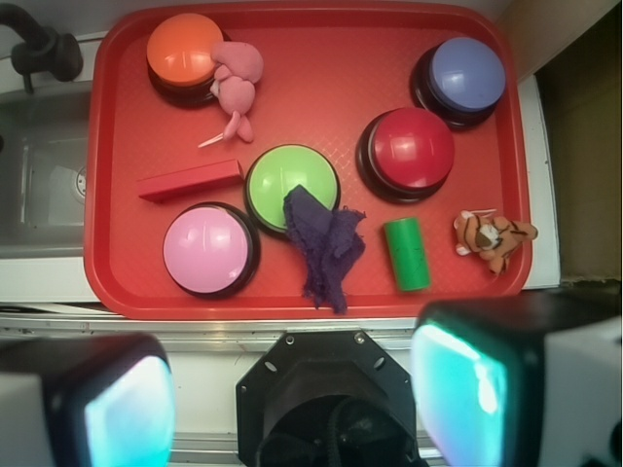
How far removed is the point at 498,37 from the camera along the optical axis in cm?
29.4

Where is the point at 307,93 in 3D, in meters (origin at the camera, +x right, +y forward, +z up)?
(0.011, 0.305, 0.139)

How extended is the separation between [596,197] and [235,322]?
35.1cm

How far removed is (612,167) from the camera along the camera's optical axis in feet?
0.822

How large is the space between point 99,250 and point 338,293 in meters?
0.221

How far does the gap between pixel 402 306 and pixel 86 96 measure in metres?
0.370

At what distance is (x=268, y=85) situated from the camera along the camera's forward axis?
0.305m

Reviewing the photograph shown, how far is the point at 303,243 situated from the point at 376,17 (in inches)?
9.43

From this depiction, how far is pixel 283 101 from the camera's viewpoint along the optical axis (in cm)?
30.4

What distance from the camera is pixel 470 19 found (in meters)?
0.295

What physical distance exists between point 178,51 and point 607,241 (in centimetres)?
41.6

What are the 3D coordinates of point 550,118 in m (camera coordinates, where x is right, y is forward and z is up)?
(0.267, 0.314, 0.126)

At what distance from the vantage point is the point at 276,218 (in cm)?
26.7

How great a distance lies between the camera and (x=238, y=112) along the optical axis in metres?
0.280

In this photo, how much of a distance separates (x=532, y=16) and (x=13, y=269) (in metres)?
0.548

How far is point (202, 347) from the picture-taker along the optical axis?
29.2cm

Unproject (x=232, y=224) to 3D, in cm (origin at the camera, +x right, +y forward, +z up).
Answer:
(-5.3, 26.6, 1.2)

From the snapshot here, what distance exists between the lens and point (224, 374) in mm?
293
